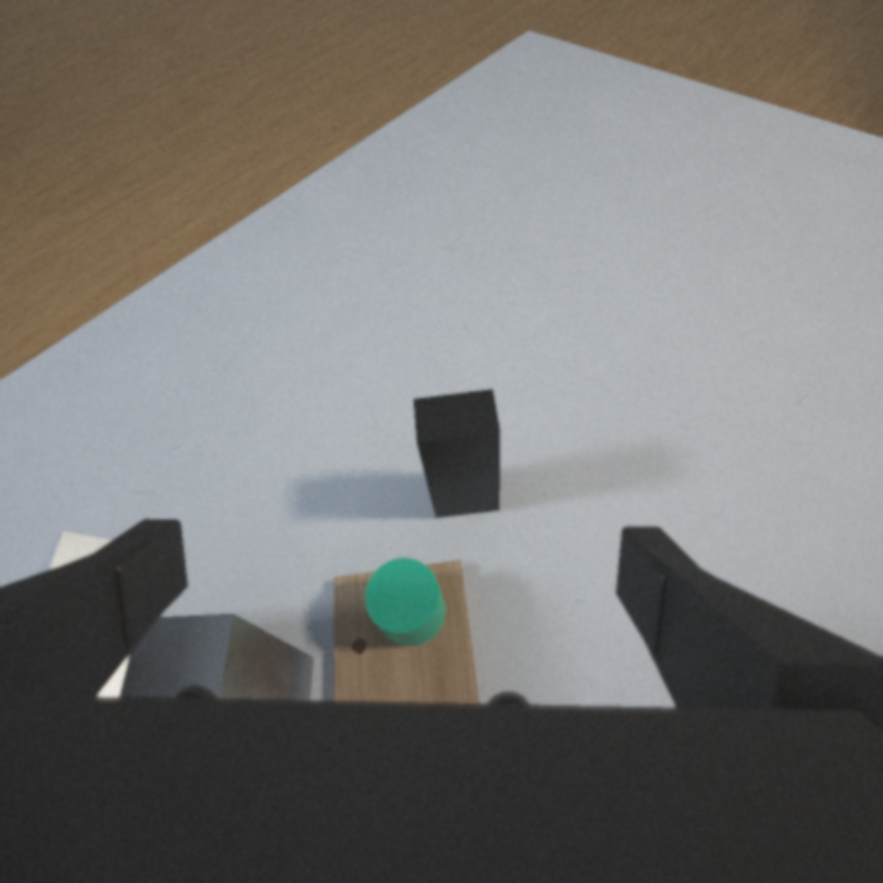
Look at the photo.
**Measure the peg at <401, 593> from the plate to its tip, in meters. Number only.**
0.03

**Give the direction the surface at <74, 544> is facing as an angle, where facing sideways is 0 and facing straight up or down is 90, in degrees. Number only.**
45

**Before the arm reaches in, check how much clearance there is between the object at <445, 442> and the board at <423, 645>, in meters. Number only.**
0.03

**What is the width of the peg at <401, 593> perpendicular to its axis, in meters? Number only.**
0.04

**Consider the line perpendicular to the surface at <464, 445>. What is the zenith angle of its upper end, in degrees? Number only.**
90

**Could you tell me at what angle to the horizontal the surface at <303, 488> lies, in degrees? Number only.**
0

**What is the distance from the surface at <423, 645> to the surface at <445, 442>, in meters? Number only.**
0.11

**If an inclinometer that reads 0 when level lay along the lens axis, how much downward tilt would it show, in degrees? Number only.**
59

